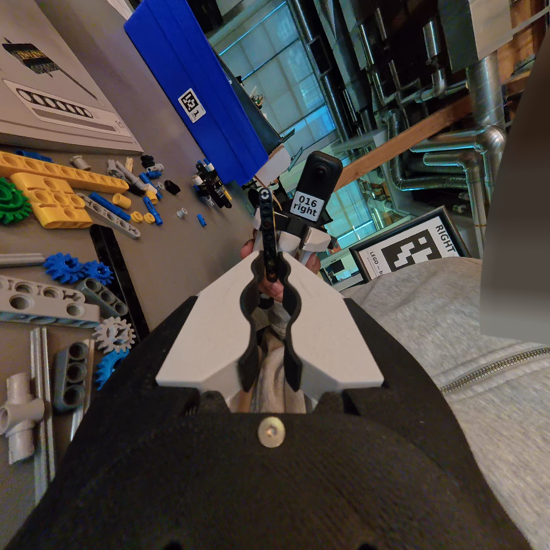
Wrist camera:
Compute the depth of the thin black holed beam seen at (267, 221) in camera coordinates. The camera is separated from the thin black holed beam seen at (267, 221) by 132 mm.
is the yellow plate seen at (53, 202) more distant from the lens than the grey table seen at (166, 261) no
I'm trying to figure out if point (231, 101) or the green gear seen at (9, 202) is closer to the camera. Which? Of point (231, 101) and the green gear seen at (9, 202), nearest the camera position is the green gear seen at (9, 202).
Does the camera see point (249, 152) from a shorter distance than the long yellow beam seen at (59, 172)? no
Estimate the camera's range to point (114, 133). Relative to the camera, point (114, 133) sits at a depth of 187 mm.
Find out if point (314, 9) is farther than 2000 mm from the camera yes
